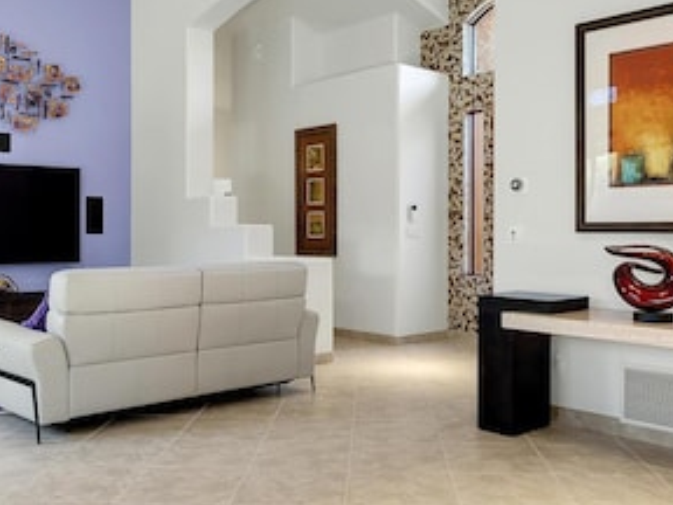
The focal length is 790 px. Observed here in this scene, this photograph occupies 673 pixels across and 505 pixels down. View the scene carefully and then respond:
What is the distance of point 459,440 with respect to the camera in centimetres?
436

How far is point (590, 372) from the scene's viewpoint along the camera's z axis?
4600 mm

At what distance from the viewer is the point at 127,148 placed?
873 cm

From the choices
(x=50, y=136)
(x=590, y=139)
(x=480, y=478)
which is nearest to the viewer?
(x=480, y=478)

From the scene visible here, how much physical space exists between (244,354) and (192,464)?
1.26m

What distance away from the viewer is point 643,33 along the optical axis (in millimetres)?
4217

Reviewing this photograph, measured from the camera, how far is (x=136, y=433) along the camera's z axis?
4458 millimetres

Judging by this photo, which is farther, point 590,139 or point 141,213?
point 141,213

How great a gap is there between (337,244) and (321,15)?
2692 mm

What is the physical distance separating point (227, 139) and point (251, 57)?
3.78 ft

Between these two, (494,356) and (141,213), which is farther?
(141,213)

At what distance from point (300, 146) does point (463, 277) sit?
2.46m

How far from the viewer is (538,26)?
15.6 feet

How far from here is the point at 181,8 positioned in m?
8.06

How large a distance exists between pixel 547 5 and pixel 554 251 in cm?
147

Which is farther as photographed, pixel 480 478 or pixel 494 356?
pixel 494 356

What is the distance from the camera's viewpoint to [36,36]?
8024 millimetres

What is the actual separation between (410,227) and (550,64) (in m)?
3.63

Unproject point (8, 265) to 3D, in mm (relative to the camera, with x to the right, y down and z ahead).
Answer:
(-3281, 121, 7875)

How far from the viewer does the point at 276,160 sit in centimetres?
959

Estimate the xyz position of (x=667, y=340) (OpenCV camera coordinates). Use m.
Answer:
(1.50, 0.39, 3.60)

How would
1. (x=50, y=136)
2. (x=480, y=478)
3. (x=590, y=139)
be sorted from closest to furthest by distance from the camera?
(x=480, y=478) → (x=590, y=139) → (x=50, y=136)

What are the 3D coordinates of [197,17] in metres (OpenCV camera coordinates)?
(-1.39, -2.36, 7.83)
